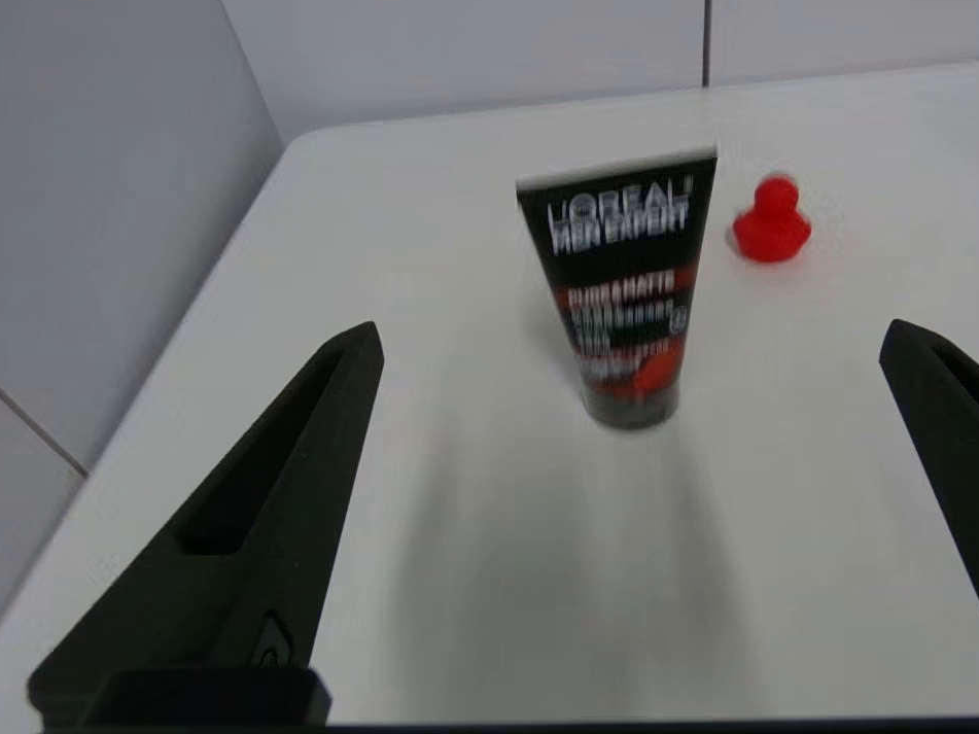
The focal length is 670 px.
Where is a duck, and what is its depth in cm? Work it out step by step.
Location: (772, 220)
Edges: (756, 189), (783, 262)
Span in the image = √((783 − 756)² + (262 − 189)²) = 78 px
Real span ≈ 4.6 cm
Distance = focal length × real span / span in the image = 670 × 4.6 / 78 = 39.5 cm
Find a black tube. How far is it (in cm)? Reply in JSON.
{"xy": [626, 291], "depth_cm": 27.2}
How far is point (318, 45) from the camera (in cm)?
57.1
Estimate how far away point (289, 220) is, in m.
0.501
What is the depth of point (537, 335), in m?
0.381
